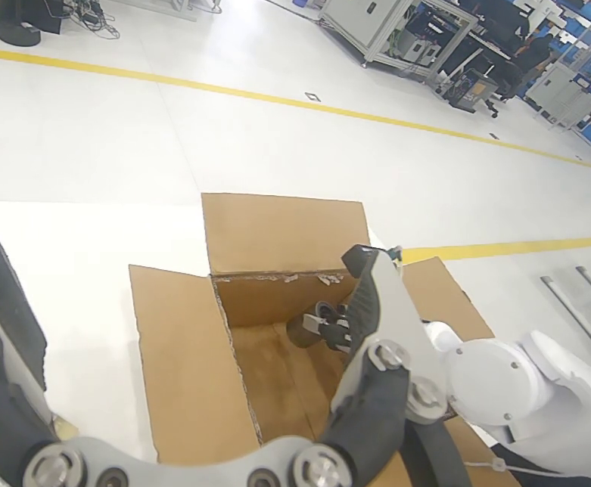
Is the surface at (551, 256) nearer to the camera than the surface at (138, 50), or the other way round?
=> It looks like the surface at (138, 50) is nearer.
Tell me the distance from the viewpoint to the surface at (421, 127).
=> The camera is 3.94 m from the surface at (421, 127).
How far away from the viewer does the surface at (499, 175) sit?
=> 4.10 m, roughly.
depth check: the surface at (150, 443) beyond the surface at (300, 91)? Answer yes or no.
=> No
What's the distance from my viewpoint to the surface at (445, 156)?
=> It's about 3.71 m away.
